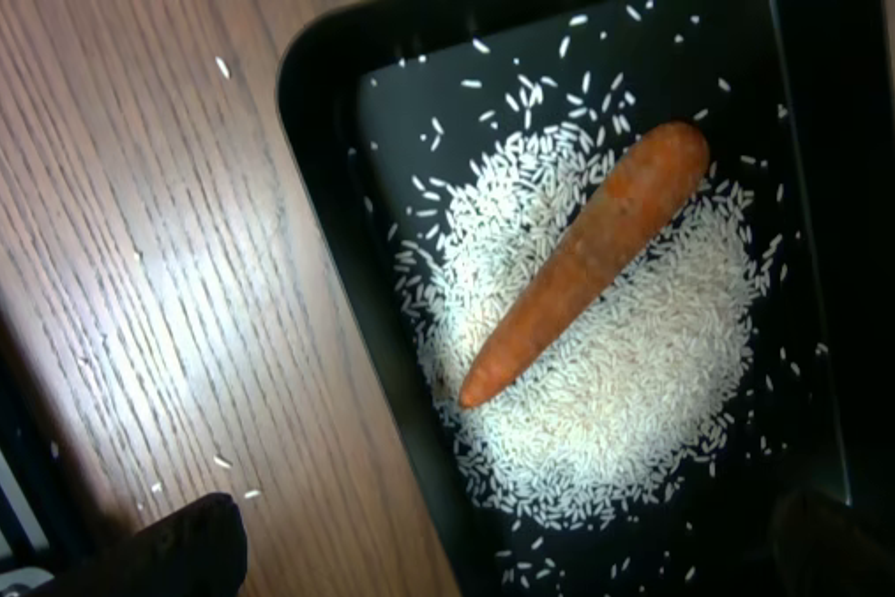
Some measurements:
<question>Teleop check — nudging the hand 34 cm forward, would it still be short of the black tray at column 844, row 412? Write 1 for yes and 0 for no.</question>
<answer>0</answer>
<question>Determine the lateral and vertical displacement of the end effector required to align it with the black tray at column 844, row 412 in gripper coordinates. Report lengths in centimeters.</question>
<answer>right by 15.1 cm, down by 7.6 cm</answer>
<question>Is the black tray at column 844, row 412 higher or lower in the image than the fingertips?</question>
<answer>higher</answer>
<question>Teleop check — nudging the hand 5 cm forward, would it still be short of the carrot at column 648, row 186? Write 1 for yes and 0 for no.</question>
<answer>1</answer>
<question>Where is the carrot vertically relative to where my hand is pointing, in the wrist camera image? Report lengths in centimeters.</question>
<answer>up by 2.7 cm</answer>
